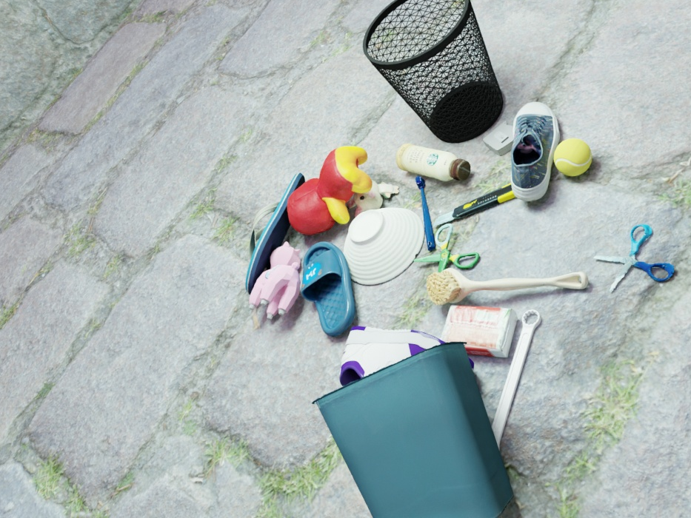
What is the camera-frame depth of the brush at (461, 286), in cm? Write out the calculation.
Edge pixels: (426, 288), (584, 273)
Real size parallel to the image plane ≈ 25.7 cm
Size in pixels = sqrt((584 - 426)^2 + (288 - 273)^2) = 159 px
Focal length ≈ 680 px
Distance = focal length * real size / size in pixels = 680 * 25.7 / 159 = 109.9 cm
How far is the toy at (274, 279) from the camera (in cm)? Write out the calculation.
Edge pixels: (299, 251), (255, 327)
Real size parallel to the image plane ≈ 17.1 cm
Size in pixels = sqrt((299 - 255)^2 + (327 - 251)^2) = 88 px
Distance = focal length * real size / size in pixels = 680 * 17.1 / 88 = 132.1 cm
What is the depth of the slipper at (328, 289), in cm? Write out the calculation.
Edge pixels: (318, 242), (335, 336)
Real size parallel to the image plane ≈ 17.9 cm
Size in pixels = sqrt((335 - 318)^2 + (336 - 242)^2) = 96 px
Distance = focal length * real size / size in pixels = 680 * 17.9 / 96 = 126.8 cm
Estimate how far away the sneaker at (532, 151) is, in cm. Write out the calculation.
Edge pixels: (538, 101), (530, 202)
Real size parallel to the image plane ≈ 18.1 cm
Size in pixels = sqrt((538 - 530)^2 + (202 - 101)^2) = 101 px
Distance = focal length * real size / size in pixels = 680 * 18.1 / 101 = 121.9 cm
